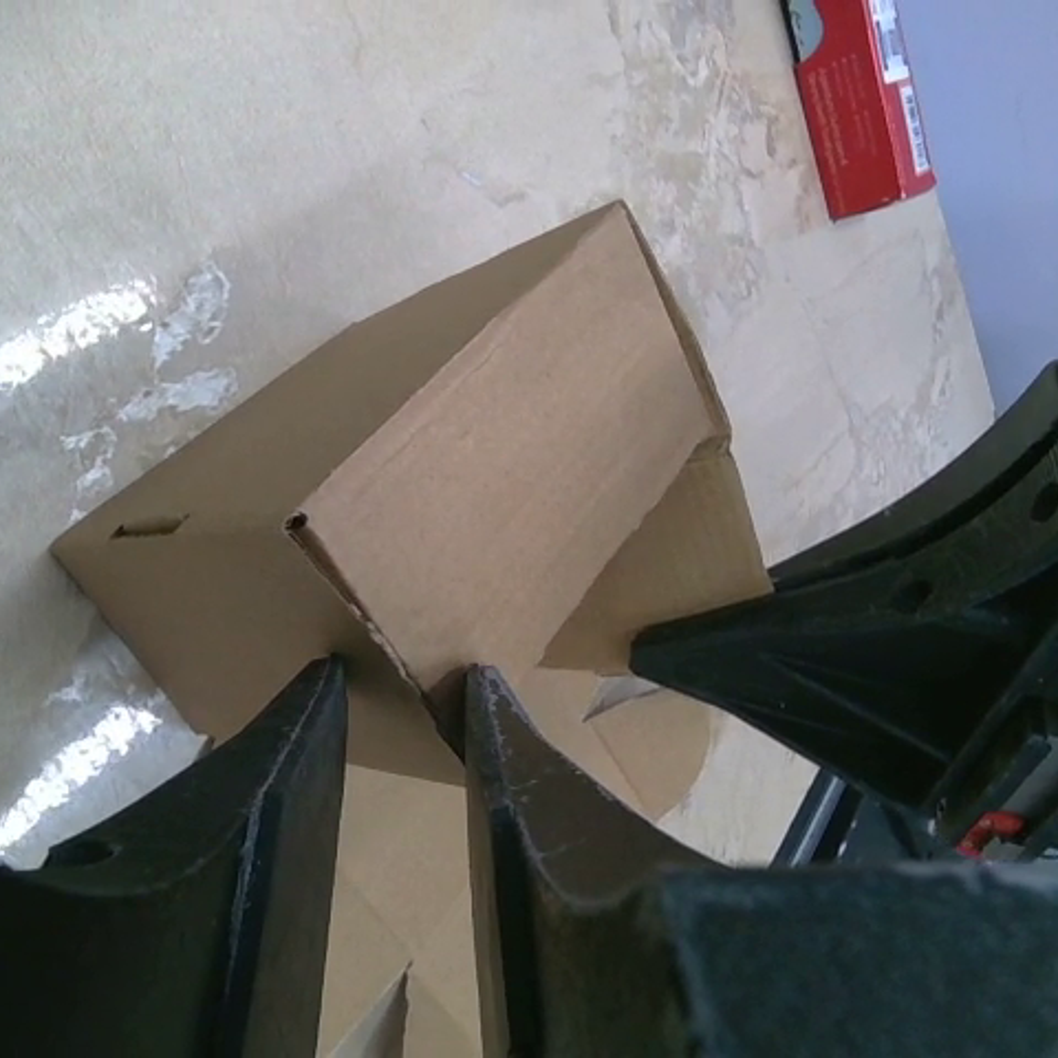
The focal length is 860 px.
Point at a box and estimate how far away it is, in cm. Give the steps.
Pixel: (849, 54)
Edges: (804, 111), (914, 86)
Size in pixels = √((914 − 804)² + (111 − 86)²) = 113 px
Physical size ≈ 5.6 cm
Distance = focal length × physical size ÷ size in pixels = 860 × 5.6 ÷ 113 = 42.6 cm
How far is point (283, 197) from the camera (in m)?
0.242
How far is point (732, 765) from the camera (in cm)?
37.7
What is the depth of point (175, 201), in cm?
22.1
